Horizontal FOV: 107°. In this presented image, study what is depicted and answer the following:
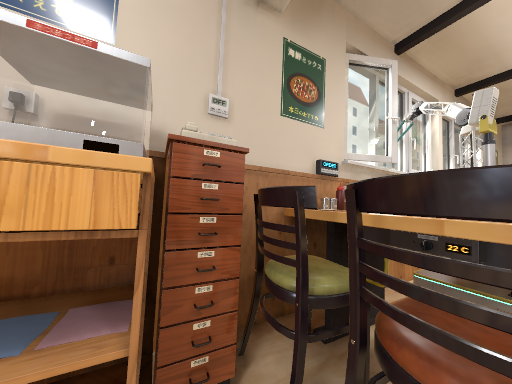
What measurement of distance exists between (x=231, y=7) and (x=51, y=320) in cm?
172.7

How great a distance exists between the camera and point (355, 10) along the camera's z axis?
1706mm

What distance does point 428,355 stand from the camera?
366 millimetres

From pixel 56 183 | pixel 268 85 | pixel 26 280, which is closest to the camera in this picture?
pixel 56 183

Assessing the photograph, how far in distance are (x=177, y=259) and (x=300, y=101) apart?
4.353 ft

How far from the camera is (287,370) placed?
0.857 m

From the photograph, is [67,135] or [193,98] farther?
[193,98]

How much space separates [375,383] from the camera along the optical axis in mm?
500

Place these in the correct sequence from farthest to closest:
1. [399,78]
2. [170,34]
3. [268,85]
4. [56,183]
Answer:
1. [399,78]
2. [268,85]
3. [170,34]
4. [56,183]

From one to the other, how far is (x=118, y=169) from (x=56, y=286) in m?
0.679

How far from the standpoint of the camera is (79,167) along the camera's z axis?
459mm

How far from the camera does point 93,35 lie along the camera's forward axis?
0.869 metres

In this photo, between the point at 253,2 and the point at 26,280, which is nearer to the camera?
the point at 26,280

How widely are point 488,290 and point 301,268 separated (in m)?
1.390

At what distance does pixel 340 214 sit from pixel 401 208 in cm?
53.8

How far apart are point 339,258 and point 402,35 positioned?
7.706ft

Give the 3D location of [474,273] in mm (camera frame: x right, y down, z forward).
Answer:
(320, 119, 280)

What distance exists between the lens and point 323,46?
1.550 metres

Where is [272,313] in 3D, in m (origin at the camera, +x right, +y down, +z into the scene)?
(0.107, 0.785, 1.234)

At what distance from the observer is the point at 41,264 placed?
0.734 meters

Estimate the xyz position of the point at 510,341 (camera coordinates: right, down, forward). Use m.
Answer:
(0.533, 0.313, 0.400)

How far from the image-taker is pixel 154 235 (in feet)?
3.089
